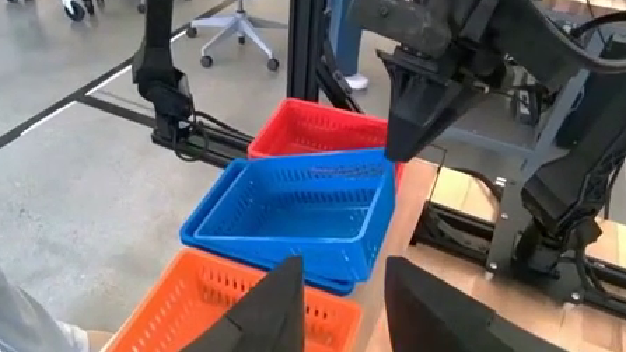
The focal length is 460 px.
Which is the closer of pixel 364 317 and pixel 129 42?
pixel 364 317

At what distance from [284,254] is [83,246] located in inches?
56.20

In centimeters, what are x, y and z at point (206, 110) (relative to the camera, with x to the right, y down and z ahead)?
(-51.8, -31.7, 219.5)

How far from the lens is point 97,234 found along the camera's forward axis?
1.567 metres

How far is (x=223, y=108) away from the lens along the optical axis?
2.205 meters

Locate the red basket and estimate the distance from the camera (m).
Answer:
(318, 129), 0.529 m

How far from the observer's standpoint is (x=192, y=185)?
178.1 centimetres

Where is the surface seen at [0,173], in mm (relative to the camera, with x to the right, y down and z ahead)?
(-1248, -11, 1770)

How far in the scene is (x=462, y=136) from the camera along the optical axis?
2.082 m

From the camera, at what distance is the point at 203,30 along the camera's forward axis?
282.5 centimetres

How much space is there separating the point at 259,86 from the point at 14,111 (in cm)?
115.2

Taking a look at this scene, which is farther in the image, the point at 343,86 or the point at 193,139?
the point at 193,139

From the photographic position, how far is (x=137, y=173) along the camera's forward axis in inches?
71.58

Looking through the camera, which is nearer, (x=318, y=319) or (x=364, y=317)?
(x=318, y=319)

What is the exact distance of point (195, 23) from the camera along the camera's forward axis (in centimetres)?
273.8

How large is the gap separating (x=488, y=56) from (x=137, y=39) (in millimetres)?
2686

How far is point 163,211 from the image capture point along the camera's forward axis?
1.670 m

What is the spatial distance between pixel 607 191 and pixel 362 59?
213.4 cm
